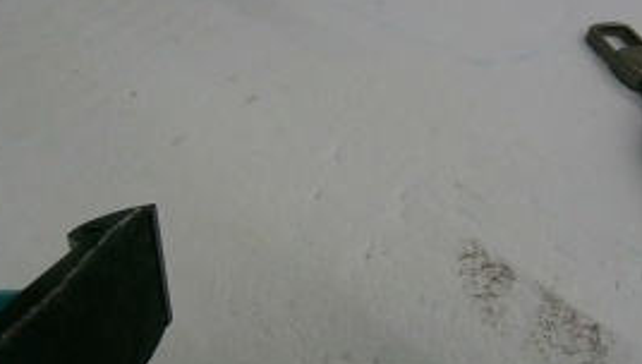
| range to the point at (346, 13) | 240 millimeters |
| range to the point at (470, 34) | 232 millimeters |
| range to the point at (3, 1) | 239 millimeters |
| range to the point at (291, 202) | 170 millimeters |
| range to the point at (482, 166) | 181 millimeters |
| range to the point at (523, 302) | 147 millimeters |
